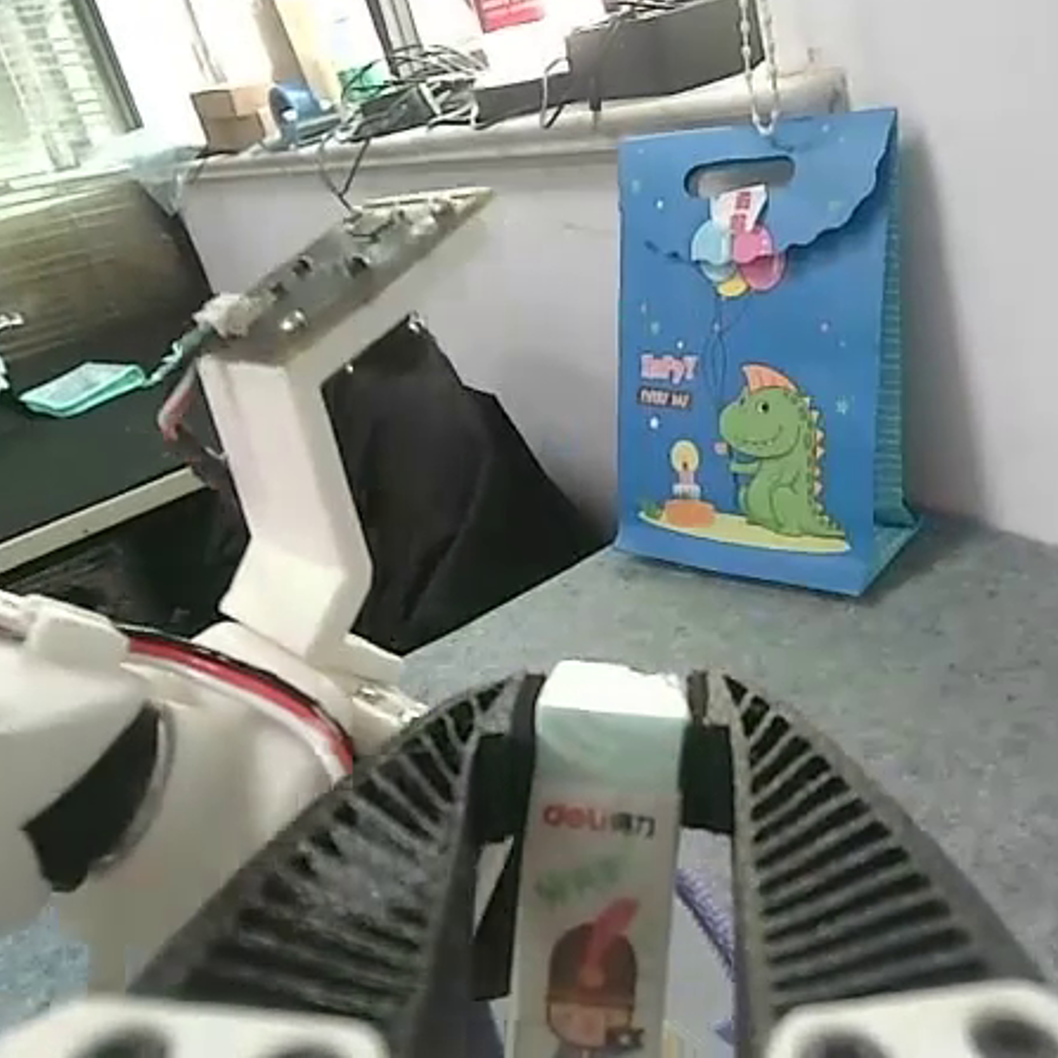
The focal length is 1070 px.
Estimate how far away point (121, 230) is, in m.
2.005
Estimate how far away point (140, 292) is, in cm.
203.9
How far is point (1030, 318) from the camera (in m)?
0.551
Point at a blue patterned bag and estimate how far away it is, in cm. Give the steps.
Pixel: (758, 282)
Opposite edges: (766, 138), (766, 578)
Size in pixels = 578 - 138 = 440 px
Actual size ≈ 25.0 cm
Distance = focal length × actual size / size in pixels = 1070 × 25.0 / 440 = 60.8 cm
